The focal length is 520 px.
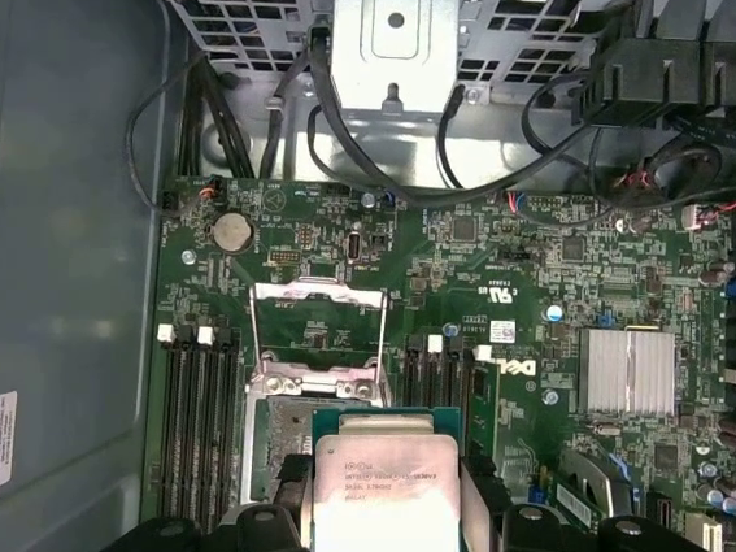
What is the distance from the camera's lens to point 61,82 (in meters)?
0.18

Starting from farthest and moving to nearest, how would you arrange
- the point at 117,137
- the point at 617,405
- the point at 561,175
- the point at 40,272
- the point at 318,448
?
1. the point at 561,175
2. the point at 617,405
3. the point at 117,137
4. the point at 40,272
5. the point at 318,448

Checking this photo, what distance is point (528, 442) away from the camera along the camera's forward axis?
0.27m

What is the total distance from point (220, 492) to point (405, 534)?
14.7 centimetres

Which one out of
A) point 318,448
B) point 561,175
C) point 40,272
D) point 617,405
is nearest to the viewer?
point 318,448

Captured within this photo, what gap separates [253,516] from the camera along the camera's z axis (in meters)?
0.11

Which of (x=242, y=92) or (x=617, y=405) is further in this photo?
(x=242, y=92)

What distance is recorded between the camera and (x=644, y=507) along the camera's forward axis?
26.5cm

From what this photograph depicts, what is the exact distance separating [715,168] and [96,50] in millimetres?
299

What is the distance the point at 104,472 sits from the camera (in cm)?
23.1

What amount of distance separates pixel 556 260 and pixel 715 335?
92mm

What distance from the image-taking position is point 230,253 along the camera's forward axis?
0.27m

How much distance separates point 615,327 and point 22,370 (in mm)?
267

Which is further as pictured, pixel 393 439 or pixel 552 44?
pixel 552 44

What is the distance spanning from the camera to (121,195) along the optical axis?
0.768ft

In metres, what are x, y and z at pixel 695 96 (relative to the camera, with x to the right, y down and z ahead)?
(0.129, -0.071, 0.203)

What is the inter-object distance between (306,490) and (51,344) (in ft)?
0.39

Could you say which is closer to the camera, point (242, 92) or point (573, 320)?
point (573, 320)

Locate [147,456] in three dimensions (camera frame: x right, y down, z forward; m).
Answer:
(-0.116, 0.095, 0.267)

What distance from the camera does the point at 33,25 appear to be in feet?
0.53

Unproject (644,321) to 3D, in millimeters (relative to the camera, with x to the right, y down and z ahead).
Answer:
(145, 24, 272)

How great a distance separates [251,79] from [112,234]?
126 millimetres

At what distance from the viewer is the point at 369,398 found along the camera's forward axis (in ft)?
0.86
